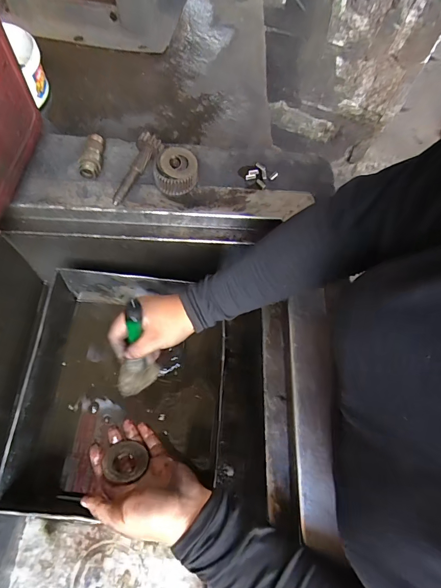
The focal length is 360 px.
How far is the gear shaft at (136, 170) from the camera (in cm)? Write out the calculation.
Opposite edges: (159, 138), (112, 203)
True size ≈ 11.4 cm
Size in pixels = √((159 − 112)² + (203 − 138)²) = 80 px
Distance from the camera = focal length × true size ÷ size in pixels = 360 × 11.4 ÷ 80 = 51.3 cm
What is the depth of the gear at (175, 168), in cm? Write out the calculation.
Opposite edges: (175, 146), (175, 197)
True size ≈ 7.3 cm
Size in pixels = 197 − 146 = 51 px
Distance from the camera = focal length × true size ÷ size in pixels = 360 × 7.3 ÷ 51 = 51.5 cm
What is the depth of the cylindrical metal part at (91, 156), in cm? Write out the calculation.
Opposite edges: (97, 134), (86, 178)
True size ≈ 6.7 cm
Size in pixels = √((97 − 86)² + (178 − 134)²) = 45 px
Distance from the camera = focal length × true size ÷ size in pixels = 360 × 6.7 ÷ 45 = 53.6 cm
